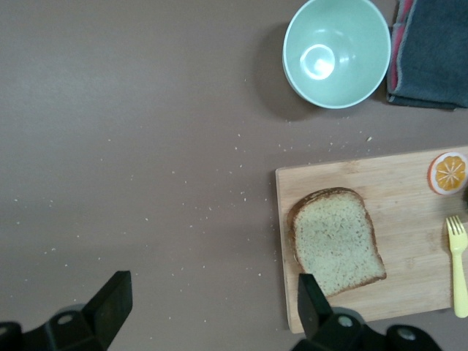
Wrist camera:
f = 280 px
Input: How far is the wooden cutting board at (408,213) from the end of the gripper fingers?
A) 603 mm
B) 1990 mm
C) 1096 mm
D) 332 mm
Output: D
Input: Does reaching the orange slice at (447,170) mean moving the hand left or right?
A) left
B) right
Output: B
Input: Along the gripper's pointing direction, would the orange slice at (447,170) lie beyond a 120 mm advance?
A) No
B) Yes
Output: B
Input: In the gripper's frame of reference, is the orange slice at (447,170) up or down from the jaws' axis, and how much?
A) down by 44 mm
B) up by 44 mm
Output: B
